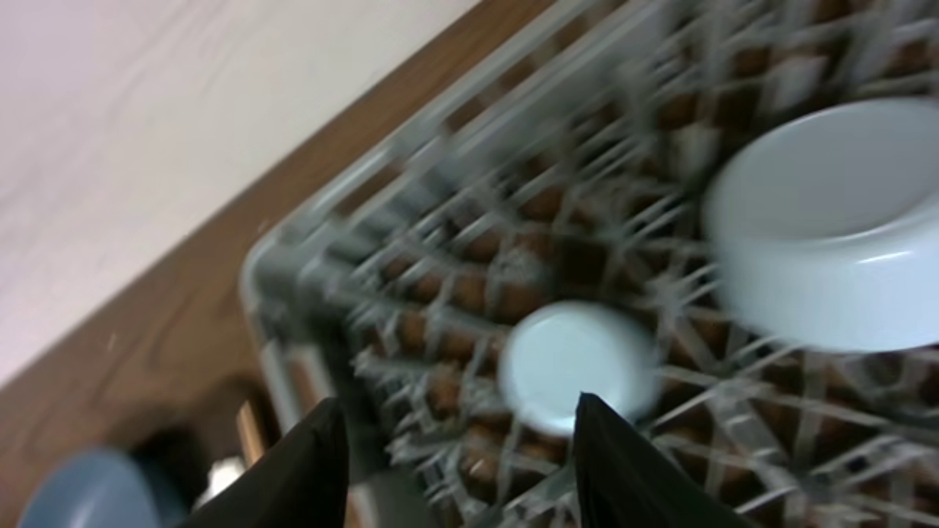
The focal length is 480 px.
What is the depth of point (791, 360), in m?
0.256
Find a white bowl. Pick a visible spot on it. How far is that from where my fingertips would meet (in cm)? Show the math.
Where the fingertips would meet: pixel (464, 437), depth ≈ 9.5 cm
White bowl: pixel (823, 198), depth ≈ 18.3 cm
Ahead = object depth − fingertip depth = 18.3 − 9.5 = 8.8 cm
Right of the fingertips ≈ 14.0 cm
Down from the fingertips ≈ -6.0 cm
Total distance = √(ahead² + right² + down²) = √(8.8² + 14.0² + (-6.0)²) = 17.6 cm
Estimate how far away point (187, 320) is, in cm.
47.1
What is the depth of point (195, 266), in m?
0.486
